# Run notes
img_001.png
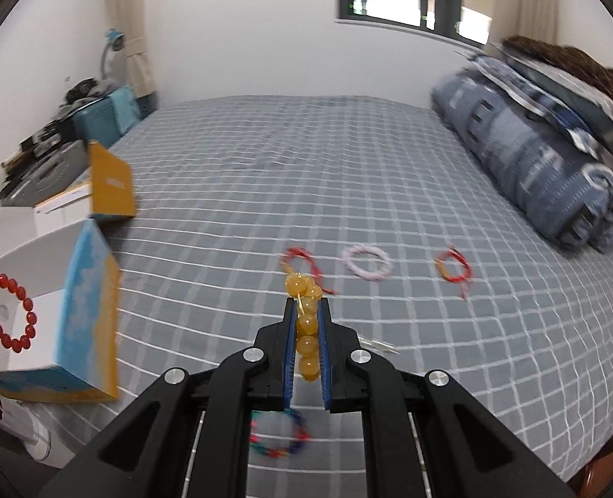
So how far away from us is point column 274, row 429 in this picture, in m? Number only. 0.21
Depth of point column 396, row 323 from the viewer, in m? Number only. 0.30
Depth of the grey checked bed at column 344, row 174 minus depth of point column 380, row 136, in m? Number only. -0.18
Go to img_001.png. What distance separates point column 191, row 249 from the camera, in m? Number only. 0.40
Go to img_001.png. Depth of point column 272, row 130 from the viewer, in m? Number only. 0.83
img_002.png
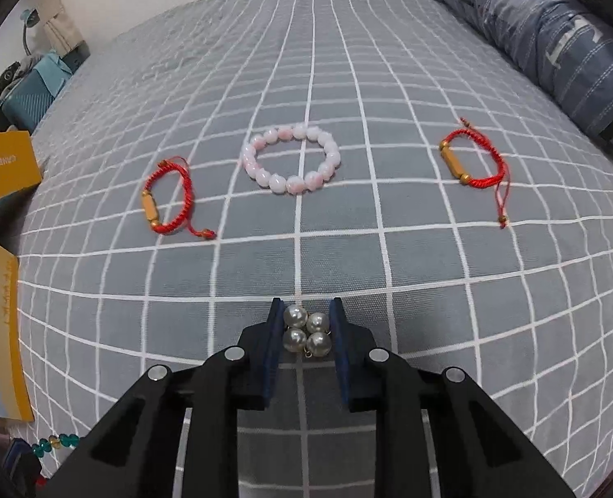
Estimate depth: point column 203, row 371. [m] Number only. 0.07
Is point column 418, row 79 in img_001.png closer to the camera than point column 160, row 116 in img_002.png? no
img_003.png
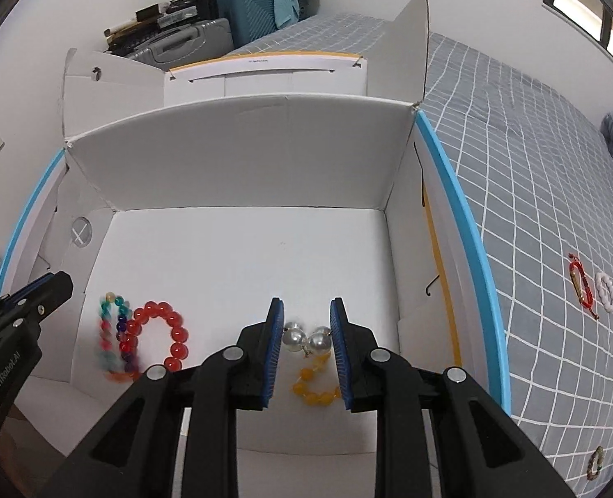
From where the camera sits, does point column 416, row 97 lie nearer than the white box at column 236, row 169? yes
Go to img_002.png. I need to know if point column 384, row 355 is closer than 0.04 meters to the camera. no
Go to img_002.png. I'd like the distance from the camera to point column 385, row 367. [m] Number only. 0.07
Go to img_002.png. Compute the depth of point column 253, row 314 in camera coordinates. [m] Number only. 0.13
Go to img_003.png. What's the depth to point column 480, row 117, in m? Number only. 0.40
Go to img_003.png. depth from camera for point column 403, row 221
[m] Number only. 0.19
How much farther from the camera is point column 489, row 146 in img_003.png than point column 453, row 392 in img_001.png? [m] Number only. 0.29
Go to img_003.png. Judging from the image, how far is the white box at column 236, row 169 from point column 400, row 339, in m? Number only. 0.20
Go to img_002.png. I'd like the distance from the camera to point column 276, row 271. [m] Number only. 0.14
